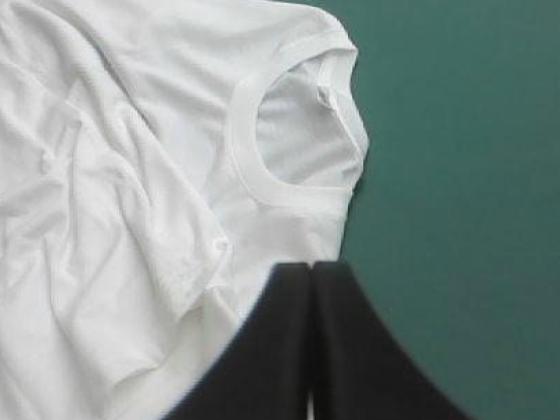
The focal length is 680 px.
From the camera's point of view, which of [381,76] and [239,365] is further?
[381,76]

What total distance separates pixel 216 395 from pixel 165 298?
38.3 centimetres

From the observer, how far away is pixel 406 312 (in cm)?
44.5

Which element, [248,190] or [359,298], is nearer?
[359,298]

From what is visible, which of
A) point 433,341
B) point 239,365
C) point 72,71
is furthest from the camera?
point 72,71

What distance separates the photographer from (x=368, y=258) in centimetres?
46.6

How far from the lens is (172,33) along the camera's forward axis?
0.579m

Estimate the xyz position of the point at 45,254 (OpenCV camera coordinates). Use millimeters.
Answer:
(-163, 30, 494)

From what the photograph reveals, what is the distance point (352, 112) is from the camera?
52.3 centimetres

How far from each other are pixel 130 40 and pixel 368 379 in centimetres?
53.7

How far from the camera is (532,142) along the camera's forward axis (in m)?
0.495

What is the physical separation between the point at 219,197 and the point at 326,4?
0.210 m

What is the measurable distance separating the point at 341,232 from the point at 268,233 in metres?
0.051

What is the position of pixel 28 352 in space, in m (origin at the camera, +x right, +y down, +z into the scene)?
(-0.157, 0.088, 0.454)

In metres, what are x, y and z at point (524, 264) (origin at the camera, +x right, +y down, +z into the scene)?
(0.160, 0.035, 0.451)

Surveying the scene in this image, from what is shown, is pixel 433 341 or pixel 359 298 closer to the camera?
pixel 359 298

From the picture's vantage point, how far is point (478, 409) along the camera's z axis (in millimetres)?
412

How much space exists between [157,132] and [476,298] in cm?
26.6

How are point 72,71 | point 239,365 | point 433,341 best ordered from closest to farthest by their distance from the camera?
point 239,365
point 433,341
point 72,71

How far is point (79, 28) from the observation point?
58.5 cm

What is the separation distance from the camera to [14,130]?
0.544 m

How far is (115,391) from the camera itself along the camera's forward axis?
1.434ft

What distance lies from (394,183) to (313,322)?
1.322 ft
